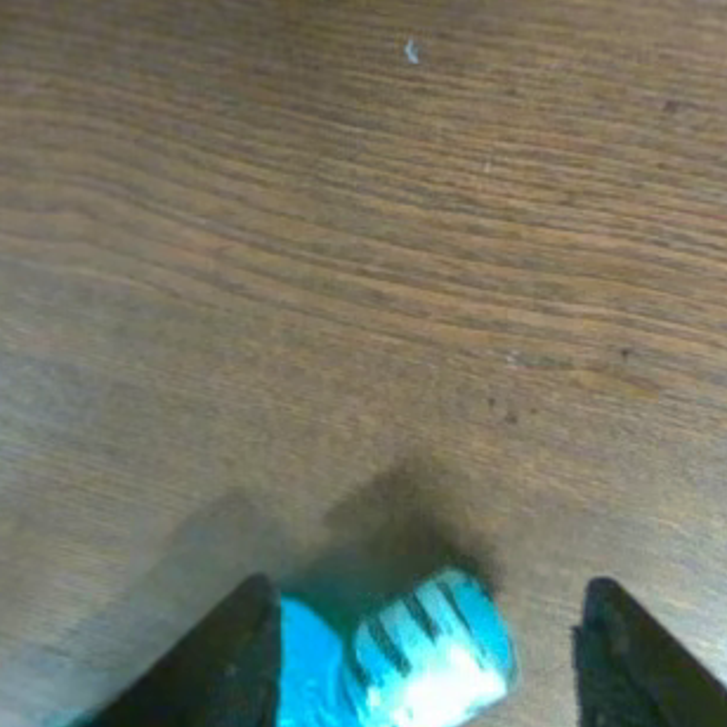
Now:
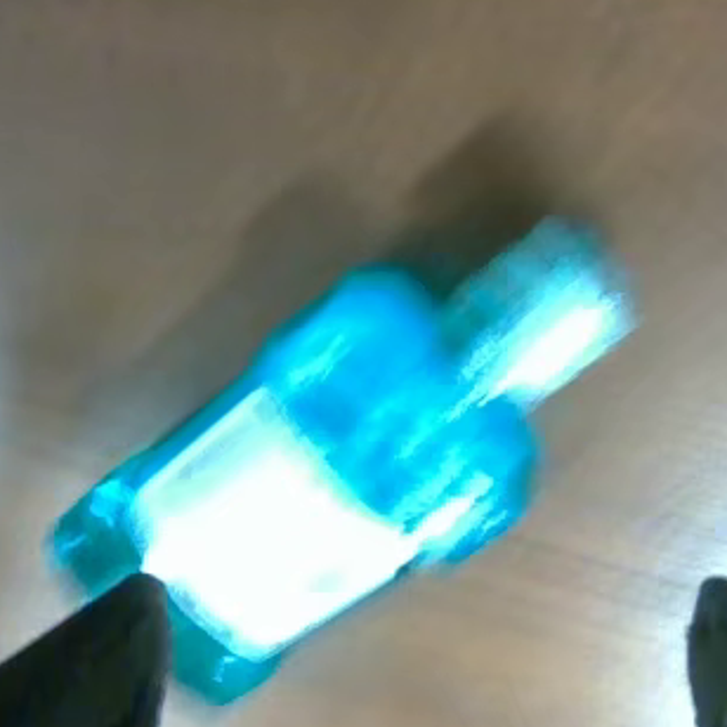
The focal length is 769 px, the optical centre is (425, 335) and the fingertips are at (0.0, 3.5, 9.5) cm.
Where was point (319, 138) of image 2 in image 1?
[244, 461]
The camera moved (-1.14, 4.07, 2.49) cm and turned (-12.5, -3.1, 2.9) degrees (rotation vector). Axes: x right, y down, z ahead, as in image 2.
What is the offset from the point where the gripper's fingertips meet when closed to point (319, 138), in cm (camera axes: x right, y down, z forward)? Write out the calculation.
Same point in image 1: (244, 461)
Lens distortion: small
With the camera's turn undone = (244, 461) rotated by (12.5, 3.1, -2.9) degrees = (292, 299)
Disparity in y = 299 − 138 = 161 px
Pixels from centre = 299 − 335 = -36 px
Depth = (focal length × move down − pixels from centre × move ahead) / disparity = (769 × 4.07 − (-36) × 2.49) / 161 = (3129.83 − (-89.64)) / 161 = 3219.47 / 161 = 20.0 cm
Right of the camera = (x − centre x) × depth / focal length = (319 − 425) × 20.0 / 769 = -2.8 cm
Down from the camera = (y − centre y) × depth / focal length = (138 − 335) × 20.0 / 769 = -5.1 cm
From the fingertips = (right, down, depth) − fingertips = (-2.8, -5.1, 20.0) − (0.0, 3.5, 9.5) = (-2.8, -8.6, 10.5) cm
Is that point where the fingertips would close? no
